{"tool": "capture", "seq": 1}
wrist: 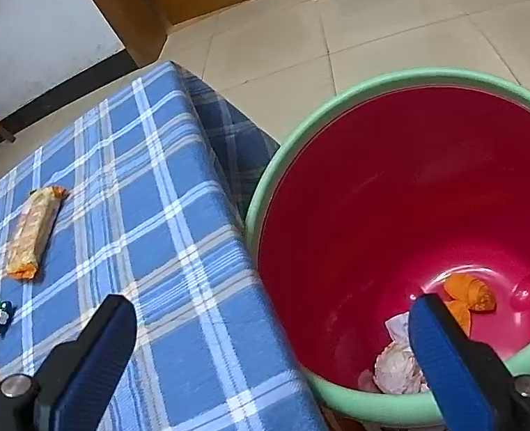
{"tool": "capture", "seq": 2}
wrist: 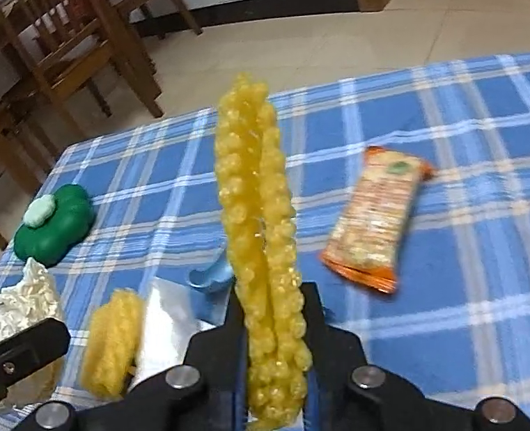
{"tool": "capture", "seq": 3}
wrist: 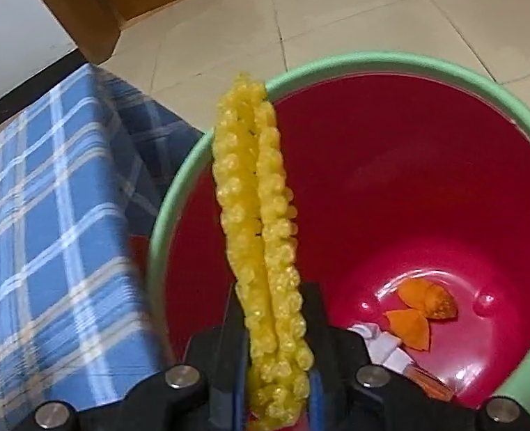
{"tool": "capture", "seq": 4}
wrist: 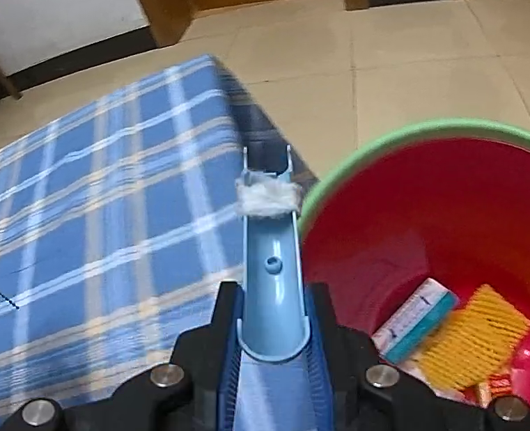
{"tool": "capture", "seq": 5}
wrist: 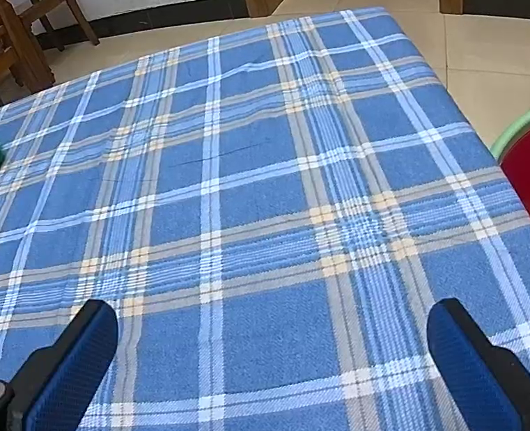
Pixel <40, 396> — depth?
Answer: 7.1 cm
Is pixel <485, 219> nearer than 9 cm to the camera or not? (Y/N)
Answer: N
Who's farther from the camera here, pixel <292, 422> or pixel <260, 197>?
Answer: pixel <260, 197>
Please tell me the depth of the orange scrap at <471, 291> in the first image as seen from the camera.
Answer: 41.4 cm
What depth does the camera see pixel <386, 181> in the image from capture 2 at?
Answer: 26.1 cm
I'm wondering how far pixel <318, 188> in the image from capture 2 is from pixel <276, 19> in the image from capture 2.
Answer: 199.3 cm
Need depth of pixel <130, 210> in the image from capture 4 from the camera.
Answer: 30.8 cm
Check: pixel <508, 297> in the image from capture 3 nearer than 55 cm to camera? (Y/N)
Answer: Y
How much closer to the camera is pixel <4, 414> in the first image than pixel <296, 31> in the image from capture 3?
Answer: 124.4 cm
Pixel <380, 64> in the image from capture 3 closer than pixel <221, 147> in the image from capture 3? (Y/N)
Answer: N
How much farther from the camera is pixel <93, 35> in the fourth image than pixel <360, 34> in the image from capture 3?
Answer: 72.3 cm
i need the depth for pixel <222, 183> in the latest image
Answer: 28.9 cm
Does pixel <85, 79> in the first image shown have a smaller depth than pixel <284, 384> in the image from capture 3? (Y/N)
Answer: N
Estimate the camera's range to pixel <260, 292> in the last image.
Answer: 22.4 cm
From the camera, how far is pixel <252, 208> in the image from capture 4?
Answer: 13.5 cm
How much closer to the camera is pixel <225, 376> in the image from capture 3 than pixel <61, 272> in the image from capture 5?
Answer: 18.6 cm
